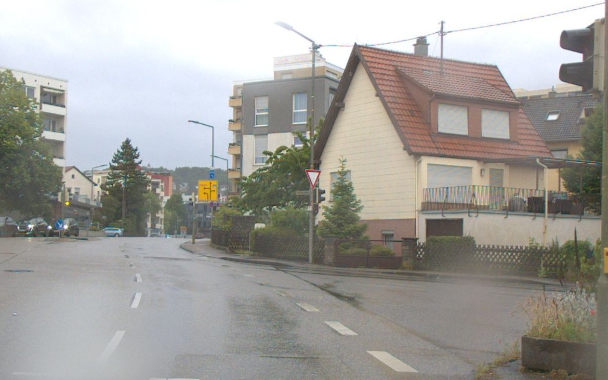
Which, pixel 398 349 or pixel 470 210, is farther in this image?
pixel 470 210

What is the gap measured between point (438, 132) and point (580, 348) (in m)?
28.0

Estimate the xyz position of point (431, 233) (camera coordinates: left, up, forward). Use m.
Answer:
(-5.05, -1.66, 33.63)

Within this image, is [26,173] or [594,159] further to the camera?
[26,173]

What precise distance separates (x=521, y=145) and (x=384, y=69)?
6957mm

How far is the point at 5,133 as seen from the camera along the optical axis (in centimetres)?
7180

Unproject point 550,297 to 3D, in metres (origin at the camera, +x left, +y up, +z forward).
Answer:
(-2.65, -1.11, 9.11)

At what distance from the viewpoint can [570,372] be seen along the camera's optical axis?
8162mm

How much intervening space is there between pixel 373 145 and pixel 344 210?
4.54m

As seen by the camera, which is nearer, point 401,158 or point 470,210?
point 470,210

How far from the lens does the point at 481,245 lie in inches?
1242

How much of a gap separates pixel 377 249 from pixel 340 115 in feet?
27.1

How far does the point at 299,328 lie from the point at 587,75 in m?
6.49

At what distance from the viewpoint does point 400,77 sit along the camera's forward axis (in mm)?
37146

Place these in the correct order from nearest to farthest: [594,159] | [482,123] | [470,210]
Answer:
[470,210], [482,123], [594,159]

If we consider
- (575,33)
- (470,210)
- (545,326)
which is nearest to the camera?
(575,33)

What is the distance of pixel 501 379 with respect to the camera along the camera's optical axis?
8199mm

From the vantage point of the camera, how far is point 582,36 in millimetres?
6993

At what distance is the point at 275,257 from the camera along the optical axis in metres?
35.0

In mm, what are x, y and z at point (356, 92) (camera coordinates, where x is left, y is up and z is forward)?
(-2337, 4172, 38073)

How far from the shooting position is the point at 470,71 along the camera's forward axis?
1590 inches

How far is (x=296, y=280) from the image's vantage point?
73.8ft

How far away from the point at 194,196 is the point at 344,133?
16.0m
